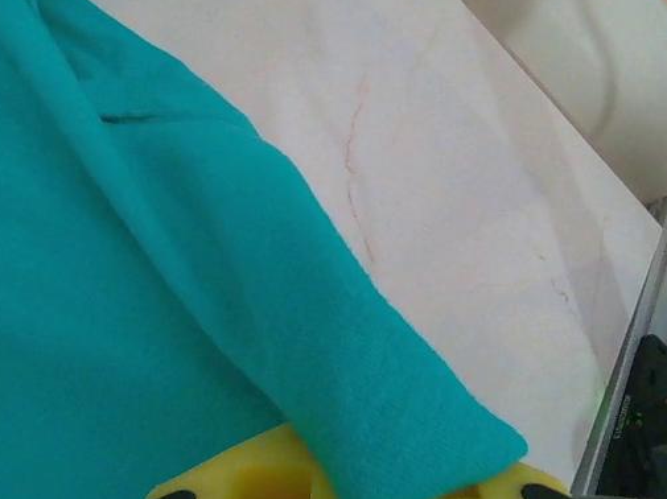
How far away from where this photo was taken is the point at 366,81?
42.6 centimetres

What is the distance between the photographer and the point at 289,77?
1.284 feet

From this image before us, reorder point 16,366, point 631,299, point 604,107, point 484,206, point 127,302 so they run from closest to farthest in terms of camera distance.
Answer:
point 16,366 < point 127,302 < point 484,206 < point 631,299 < point 604,107

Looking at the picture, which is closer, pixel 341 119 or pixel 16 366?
pixel 16 366

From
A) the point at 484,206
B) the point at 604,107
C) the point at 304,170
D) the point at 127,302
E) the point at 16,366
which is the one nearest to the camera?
the point at 16,366

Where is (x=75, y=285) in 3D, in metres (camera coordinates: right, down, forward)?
(-0.133, 0.019, 0.271)

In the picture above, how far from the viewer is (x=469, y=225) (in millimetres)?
422

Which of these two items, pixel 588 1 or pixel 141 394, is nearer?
pixel 141 394

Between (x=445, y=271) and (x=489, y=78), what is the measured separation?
22.7 cm

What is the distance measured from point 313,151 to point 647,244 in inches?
15.09

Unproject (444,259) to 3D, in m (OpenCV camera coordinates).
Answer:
(0.085, 0.007, 0.398)

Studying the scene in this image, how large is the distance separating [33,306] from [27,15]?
0.166 m

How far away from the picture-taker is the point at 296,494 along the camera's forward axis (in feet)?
0.245

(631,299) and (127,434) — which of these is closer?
(127,434)

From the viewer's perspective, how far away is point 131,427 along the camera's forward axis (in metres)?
0.261

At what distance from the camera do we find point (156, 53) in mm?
328

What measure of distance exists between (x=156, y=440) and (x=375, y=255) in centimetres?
18.4

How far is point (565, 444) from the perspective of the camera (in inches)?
15.35

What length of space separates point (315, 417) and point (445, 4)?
526 millimetres

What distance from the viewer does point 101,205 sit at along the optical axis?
28.3cm

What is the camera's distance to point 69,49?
0.314 meters

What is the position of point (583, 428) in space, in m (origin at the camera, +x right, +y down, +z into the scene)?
(0.197, 0.141, 0.403)

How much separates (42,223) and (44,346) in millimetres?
64
